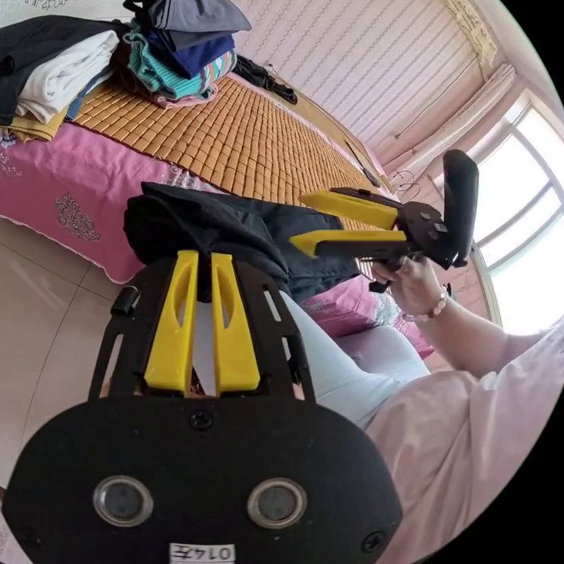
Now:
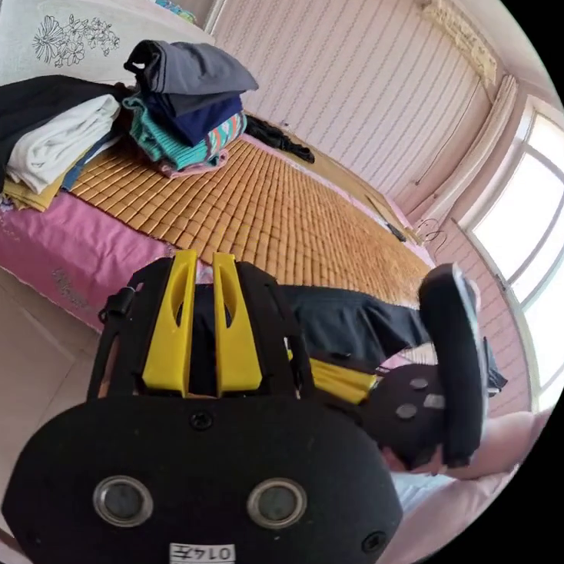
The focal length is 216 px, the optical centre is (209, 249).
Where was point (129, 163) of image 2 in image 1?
[124, 95]
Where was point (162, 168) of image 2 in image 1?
[158, 99]
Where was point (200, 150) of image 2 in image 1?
[195, 83]
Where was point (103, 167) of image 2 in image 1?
[100, 99]
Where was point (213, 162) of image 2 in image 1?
[205, 95]
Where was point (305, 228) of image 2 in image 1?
[287, 160]
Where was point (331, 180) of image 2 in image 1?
[312, 122]
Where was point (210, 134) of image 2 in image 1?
[206, 68]
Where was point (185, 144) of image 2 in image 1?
[183, 76]
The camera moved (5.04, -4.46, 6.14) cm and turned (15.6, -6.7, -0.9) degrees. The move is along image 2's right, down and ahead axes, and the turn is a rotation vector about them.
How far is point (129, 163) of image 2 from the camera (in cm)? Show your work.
Same point in image 1: (124, 95)
Lens distortion: too large to triangulate
Depth ~ 52.1 cm
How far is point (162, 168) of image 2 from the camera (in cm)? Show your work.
Same point in image 1: (158, 99)
Lens distortion: too large to triangulate
Depth ~ 51.3 cm
